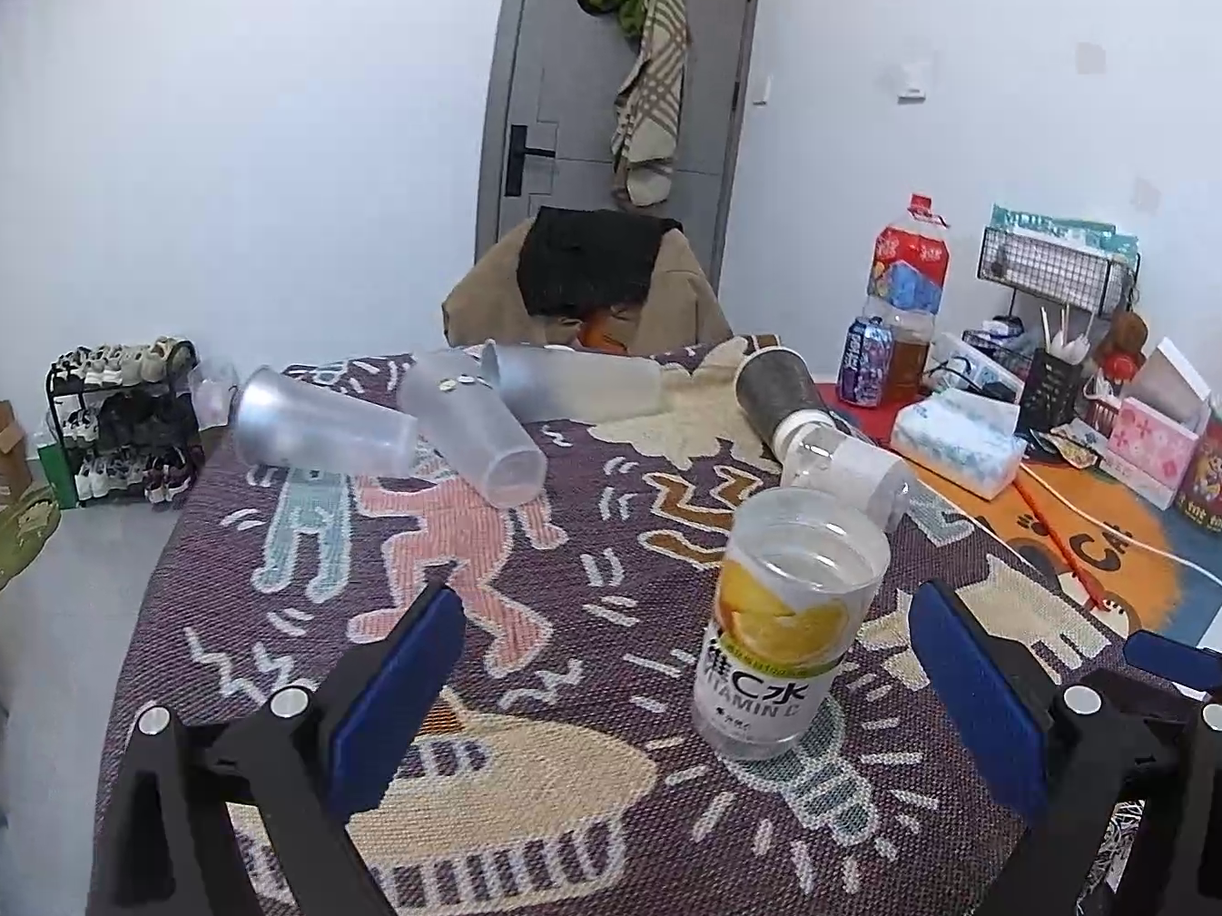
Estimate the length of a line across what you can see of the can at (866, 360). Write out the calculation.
Physical span ≈ 11.8 cm
Opposite edges: (857, 405), (875, 318)
Span in pixels = √((875 − 857)² + (405 − 318)²) = 89 px
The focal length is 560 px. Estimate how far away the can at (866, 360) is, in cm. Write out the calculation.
Depth = focal length × physical span ÷ span in pixels = 560 × 11.8 ÷ 89 = 74.2 cm
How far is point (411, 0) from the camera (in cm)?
117.7
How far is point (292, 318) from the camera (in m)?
1.463
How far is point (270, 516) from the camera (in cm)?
33.1
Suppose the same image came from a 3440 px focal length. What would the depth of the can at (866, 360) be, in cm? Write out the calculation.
Depth = focal length × physical span ÷ span in pixels = 3440 × 11.8 ÷ 89 = 456.1 cm
